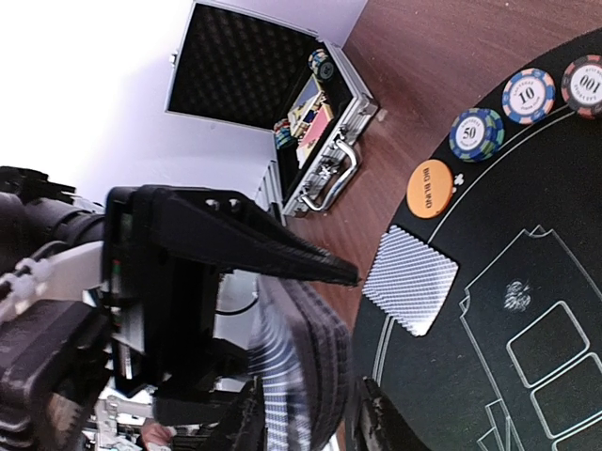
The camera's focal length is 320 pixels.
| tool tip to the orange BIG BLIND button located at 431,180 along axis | 0.175 m |
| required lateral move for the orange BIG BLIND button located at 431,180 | Right |
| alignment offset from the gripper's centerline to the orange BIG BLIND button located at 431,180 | Right: 0.099 m / up: 0.021 m |
